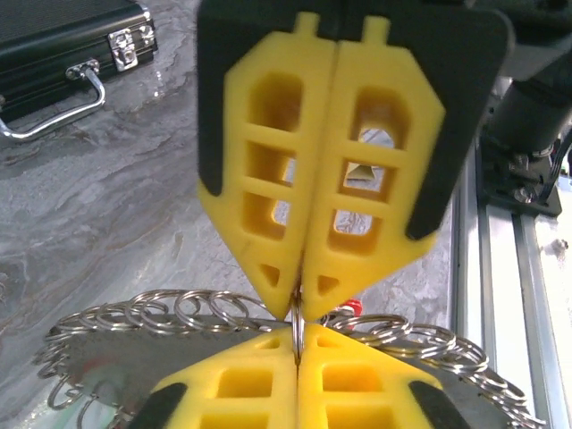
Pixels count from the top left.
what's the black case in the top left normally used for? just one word storage
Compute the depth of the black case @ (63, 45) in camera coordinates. 331 millimetres
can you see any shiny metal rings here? yes, lots of them
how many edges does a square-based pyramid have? eight edges
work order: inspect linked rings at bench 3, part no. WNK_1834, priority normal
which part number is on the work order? the part number is WNK_1834.
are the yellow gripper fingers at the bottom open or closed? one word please closed
